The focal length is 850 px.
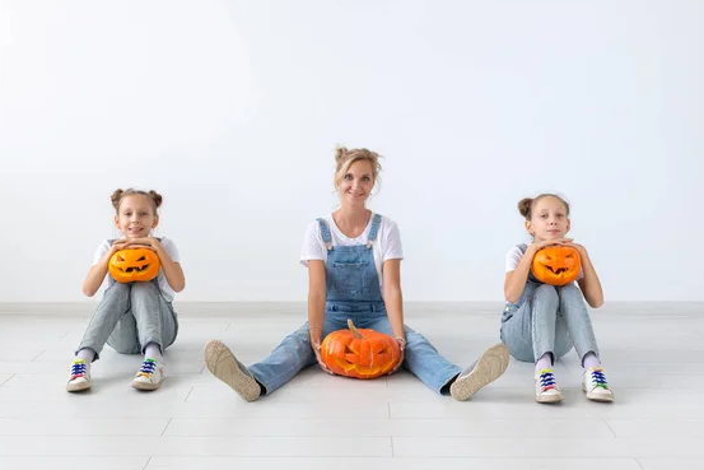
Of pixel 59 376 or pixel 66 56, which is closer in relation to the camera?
pixel 59 376

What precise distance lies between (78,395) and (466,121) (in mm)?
2180

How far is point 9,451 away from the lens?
2.15m

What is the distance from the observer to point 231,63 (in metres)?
3.94

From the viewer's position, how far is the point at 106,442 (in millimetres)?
2210

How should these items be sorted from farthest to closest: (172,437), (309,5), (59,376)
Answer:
(309,5), (59,376), (172,437)

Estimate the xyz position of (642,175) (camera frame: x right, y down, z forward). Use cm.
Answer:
(136, -28, 401)

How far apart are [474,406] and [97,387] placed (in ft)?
3.94

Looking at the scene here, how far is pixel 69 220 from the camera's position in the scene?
402cm

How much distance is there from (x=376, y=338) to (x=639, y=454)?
3.19 feet

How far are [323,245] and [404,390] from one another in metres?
0.66

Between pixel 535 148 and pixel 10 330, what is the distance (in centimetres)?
250

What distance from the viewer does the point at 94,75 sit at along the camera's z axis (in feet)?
12.9

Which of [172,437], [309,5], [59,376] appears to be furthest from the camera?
[309,5]

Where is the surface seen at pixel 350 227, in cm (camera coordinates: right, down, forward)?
(0, -3, 314)

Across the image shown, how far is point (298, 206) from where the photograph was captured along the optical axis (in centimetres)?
401

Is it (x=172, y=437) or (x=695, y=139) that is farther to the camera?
(x=695, y=139)

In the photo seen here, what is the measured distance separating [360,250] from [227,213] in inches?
43.5

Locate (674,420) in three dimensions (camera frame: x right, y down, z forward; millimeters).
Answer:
(909, 524, 2410)

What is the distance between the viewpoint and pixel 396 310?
3.01 m

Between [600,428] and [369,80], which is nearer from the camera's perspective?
[600,428]

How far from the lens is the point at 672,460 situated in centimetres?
209

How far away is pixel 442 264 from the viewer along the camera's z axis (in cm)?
407
